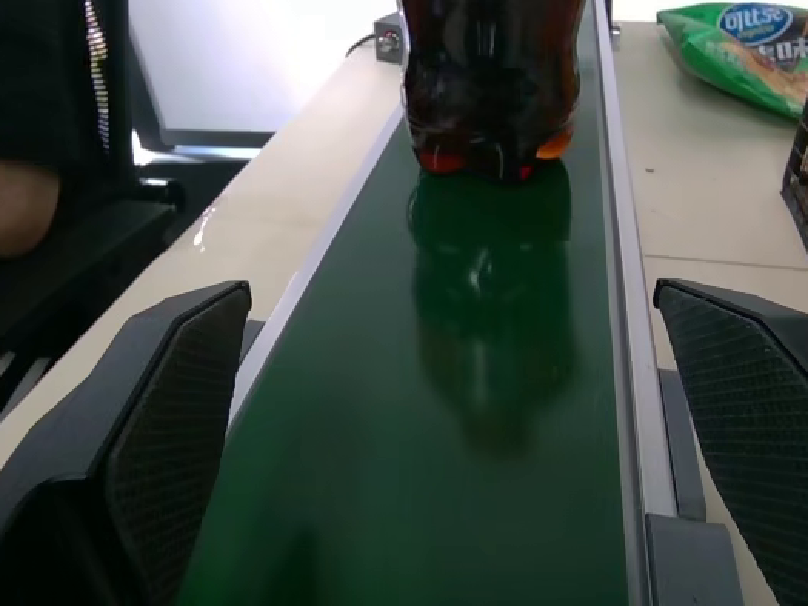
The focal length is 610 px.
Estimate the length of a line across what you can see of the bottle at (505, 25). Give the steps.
Real size ≈ 5.5 cm
Edges: (407, 25), (577, 25)
Size in the image = 577 − 407 = 170 px
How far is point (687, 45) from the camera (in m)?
0.401
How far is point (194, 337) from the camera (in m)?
0.078
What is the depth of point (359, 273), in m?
0.178
